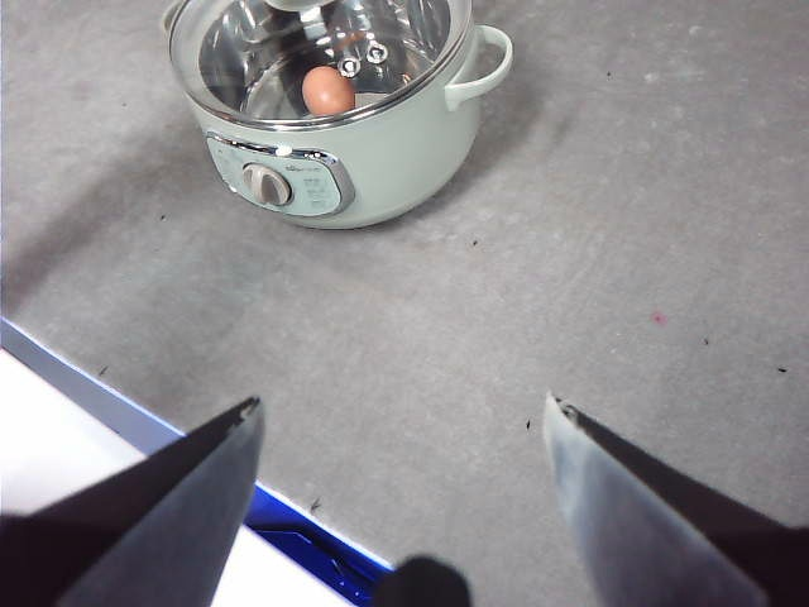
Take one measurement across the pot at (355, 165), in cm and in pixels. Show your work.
Real size ≈ 22.4 cm
Edge pixels: (195, 114), (479, 114)
Size in pixels = 479 - 195 = 284 px
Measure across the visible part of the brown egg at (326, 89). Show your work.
Real size ≈ 4.0 cm
Edge pixels: (304, 94), (350, 85)
Size in pixels = sqrt((350 - 304)^2 + (94 - 85)^2) = 47 px
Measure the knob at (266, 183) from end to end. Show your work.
Real size ≈ 3.8 cm
Edge pixels: (254, 163), (280, 205)
Size in pixels = sqrt((280 - 254)^2 + (205 - 163)^2) = 49 px
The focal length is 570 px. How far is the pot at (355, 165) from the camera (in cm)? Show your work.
Distance = focal length * real size / size in pixels = 570 * 22.4 / 284 = 45.0 cm
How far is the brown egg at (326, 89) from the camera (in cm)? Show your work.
Distance = focal length * real size / size in pixels = 570 * 4.0 / 47 = 48.5 cm
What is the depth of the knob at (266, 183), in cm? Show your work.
Distance = focal length * real size / size in pixels = 570 * 3.8 / 49 = 44.2 cm
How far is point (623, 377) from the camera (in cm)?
41.7
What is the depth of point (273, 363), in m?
0.454
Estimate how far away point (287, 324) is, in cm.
47.1
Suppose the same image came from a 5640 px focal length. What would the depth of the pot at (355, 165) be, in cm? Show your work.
Distance = focal length * real size / size in pixels = 5640 * 22.4 / 284 = 444.8 cm
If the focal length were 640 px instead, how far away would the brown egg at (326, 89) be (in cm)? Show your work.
Distance = focal length * real size / size in pixels = 640 * 4.0 / 47 = 54.5 cm
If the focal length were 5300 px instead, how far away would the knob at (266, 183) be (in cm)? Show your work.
Distance = focal length * real size / size in pixels = 5300 * 3.8 / 49 = 411.0 cm
